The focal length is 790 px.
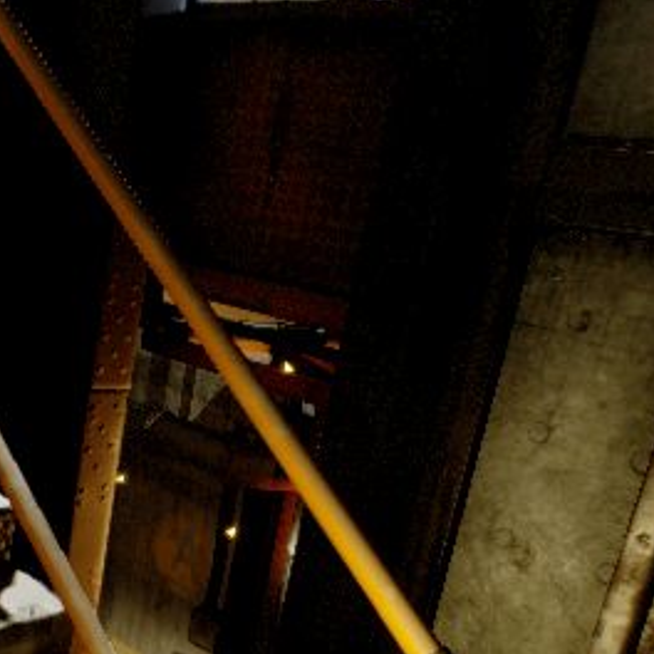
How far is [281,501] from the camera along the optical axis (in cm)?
1060

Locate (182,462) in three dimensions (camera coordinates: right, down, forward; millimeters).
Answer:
(-2225, 2120, 11725)

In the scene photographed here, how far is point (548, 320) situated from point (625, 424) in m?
0.32

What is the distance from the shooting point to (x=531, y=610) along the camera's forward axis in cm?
201

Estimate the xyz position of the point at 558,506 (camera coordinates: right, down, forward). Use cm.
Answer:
(58, 47, 199)

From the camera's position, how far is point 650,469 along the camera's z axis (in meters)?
1.83

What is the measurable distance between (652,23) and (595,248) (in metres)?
0.49

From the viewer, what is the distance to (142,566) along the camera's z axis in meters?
12.1

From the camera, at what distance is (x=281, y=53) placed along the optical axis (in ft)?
11.1

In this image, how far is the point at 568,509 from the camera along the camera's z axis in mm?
1977

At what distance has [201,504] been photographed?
11.5 meters

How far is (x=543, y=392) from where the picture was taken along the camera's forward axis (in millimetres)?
2034

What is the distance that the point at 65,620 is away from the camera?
2529 millimetres

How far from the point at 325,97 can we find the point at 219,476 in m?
7.68

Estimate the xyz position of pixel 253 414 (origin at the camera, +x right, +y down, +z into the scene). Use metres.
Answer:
(-0.19, 0.24, 1.98)

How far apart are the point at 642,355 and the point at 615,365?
6 centimetres

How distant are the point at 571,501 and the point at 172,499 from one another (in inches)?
415
